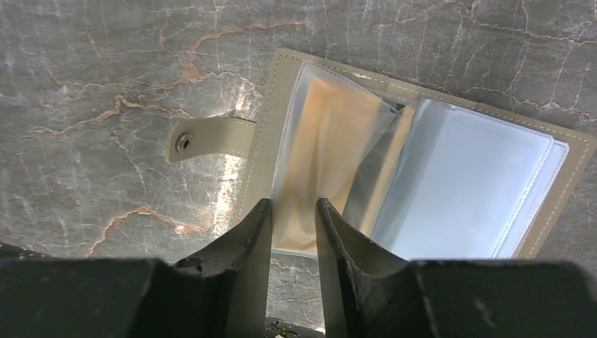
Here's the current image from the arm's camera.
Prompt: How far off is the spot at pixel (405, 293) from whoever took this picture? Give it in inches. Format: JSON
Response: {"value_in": 1.5}

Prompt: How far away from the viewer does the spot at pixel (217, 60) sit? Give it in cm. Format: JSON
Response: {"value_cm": 16.5}

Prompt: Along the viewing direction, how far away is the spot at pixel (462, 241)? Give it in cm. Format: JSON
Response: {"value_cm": 15.8}

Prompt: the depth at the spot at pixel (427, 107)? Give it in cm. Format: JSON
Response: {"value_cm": 15.0}

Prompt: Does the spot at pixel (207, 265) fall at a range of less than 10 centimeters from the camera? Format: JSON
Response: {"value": true}

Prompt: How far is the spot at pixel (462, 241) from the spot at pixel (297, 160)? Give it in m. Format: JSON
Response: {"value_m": 0.096}

